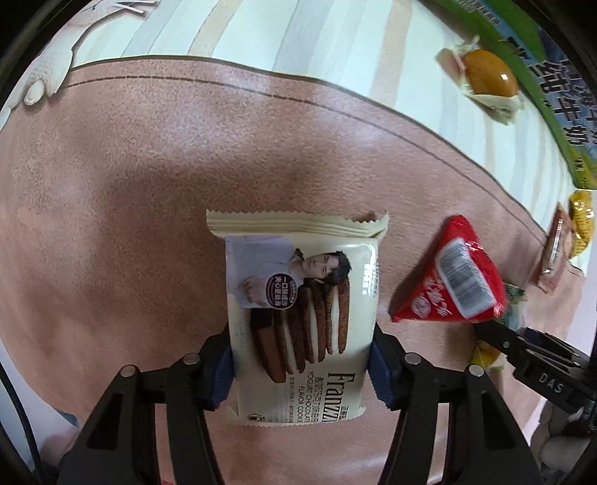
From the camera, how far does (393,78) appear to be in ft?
0.354

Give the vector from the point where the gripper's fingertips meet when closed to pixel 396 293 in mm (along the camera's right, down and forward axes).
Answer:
(63, -6, 2)

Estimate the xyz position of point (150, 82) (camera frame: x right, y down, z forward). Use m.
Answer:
(-0.091, -0.103, 0.091)

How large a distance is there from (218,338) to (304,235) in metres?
0.056

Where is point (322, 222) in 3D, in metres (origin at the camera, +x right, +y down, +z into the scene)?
(0.009, -0.009, 0.081)

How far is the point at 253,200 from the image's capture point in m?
0.116

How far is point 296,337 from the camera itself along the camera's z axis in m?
0.082

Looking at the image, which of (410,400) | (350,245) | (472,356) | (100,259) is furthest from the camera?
(472,356)

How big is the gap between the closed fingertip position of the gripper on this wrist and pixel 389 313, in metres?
0.062

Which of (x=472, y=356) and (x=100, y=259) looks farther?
(x=472, y=356)

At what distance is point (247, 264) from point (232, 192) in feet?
0.167

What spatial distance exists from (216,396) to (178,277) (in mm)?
78

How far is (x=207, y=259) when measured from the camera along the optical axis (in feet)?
0.394

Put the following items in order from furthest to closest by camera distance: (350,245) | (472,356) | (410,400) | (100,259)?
(472,356), (100,259), (350,245), (410,400)

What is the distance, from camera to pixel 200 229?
0.117 m

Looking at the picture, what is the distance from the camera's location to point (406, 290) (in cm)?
13.3

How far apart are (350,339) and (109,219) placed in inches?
5.94

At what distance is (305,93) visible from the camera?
0.106 meters

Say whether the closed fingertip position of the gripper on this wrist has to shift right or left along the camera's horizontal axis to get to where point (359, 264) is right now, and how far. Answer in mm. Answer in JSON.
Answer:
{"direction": "right", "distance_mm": 24}

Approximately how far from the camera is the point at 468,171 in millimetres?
125

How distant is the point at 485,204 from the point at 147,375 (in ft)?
0.743

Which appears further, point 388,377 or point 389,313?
point 389,313

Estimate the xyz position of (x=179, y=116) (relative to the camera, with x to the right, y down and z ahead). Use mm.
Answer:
(-67, -75, 102)

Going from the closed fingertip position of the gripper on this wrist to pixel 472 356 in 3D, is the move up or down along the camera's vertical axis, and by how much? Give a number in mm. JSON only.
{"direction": "down", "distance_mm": 69}

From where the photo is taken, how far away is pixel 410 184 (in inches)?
4.81

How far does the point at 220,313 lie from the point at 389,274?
4.10 inches
